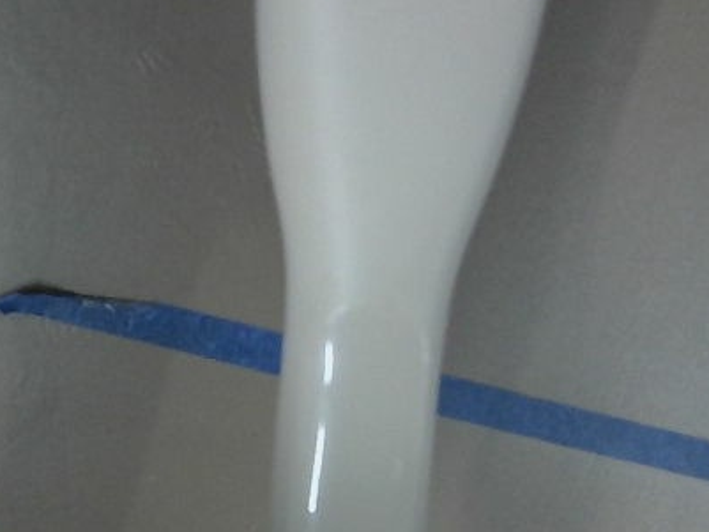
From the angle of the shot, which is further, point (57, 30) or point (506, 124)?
point (57, 30)

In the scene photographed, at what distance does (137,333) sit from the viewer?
0.574ft

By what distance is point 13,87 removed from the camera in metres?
0.157

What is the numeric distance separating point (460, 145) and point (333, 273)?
2.3 centimetres

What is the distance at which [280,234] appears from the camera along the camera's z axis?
17.0cm

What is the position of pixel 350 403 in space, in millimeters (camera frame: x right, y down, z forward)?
(0, 18, 103)

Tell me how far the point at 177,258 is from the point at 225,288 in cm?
1.2

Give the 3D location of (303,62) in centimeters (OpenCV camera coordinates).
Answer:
(-0.7, -2.6, 10.8)

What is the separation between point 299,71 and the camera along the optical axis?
0.108 meters

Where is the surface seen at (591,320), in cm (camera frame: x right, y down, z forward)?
(5.2, 1.2, 18.1)

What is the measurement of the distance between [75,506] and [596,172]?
5.48 inches

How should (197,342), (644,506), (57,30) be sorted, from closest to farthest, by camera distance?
(57,30), (197,342), (644,506)

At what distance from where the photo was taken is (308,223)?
109 mm

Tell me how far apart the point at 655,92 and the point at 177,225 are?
9.9cm

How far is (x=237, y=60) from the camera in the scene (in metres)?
0.158

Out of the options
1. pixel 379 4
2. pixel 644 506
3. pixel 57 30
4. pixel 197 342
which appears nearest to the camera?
pixel 379 4

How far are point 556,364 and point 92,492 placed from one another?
11.1 centimetres

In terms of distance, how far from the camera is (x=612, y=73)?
16.4 cm

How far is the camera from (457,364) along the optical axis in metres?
0.182

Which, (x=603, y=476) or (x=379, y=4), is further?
(x=603, y=476)

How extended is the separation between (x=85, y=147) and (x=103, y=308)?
3.4 centimetres

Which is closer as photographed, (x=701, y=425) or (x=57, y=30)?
(x=57, y=30)

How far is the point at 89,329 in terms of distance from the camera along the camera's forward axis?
0.570ft
